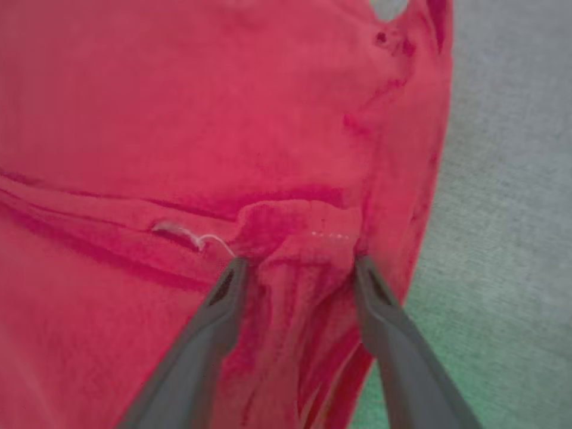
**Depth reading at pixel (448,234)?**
11.0 cm

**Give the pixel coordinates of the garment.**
(149,118)

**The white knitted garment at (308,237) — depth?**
I can't find the white knitted garment in this picture.

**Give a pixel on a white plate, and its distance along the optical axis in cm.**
I don't see the white plate anywhere in the frame.

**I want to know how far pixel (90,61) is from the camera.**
14.0 cm

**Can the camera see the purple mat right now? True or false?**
false

